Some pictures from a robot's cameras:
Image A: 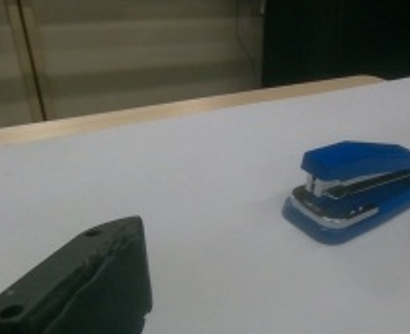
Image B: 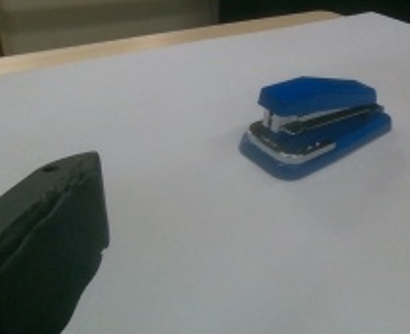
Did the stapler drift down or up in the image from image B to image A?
down
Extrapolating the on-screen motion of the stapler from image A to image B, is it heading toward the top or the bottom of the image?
the top
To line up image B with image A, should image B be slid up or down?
down
